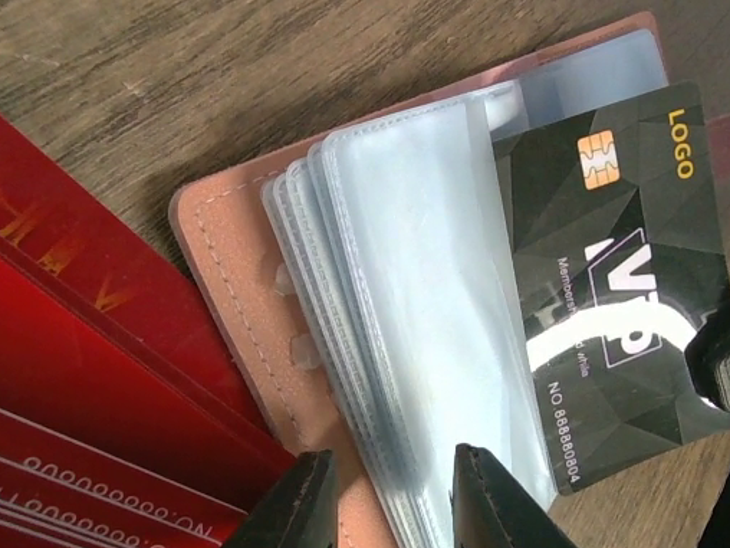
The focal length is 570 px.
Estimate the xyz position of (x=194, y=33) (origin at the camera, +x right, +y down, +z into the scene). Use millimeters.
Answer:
(-28, -40, 95)

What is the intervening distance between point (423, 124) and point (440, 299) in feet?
0.10

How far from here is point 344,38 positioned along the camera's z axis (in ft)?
0.36

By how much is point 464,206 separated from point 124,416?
0.07 metres

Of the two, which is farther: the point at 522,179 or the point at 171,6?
the point at 522,179

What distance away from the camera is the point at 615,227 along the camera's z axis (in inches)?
4.71

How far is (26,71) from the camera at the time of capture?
0.08 m

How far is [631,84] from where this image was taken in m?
0.15

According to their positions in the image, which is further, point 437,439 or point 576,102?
point 576,102

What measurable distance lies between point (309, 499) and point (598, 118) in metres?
0.09

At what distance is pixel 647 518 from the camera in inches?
6.85

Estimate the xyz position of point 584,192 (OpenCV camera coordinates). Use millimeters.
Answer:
(46, -17, 117)

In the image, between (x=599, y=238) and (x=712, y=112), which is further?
(x=712, y=112)

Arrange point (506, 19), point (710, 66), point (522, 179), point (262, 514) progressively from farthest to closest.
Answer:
point (710, 66) → point (506, 19) → point (522, 179) → point (262, 514)

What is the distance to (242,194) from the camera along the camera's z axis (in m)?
0.09

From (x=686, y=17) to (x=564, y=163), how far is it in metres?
0.12

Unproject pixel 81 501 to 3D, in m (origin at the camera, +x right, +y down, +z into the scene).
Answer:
(-0.037, 0.030, 0.074)

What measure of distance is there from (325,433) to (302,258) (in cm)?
3.2

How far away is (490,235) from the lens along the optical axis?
4.33 inches

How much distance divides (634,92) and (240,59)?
0.11 m

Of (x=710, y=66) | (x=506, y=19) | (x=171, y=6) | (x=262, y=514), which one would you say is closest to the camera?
(x=262, y=514)

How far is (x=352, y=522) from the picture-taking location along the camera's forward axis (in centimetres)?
10.4

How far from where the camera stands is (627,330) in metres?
0.13
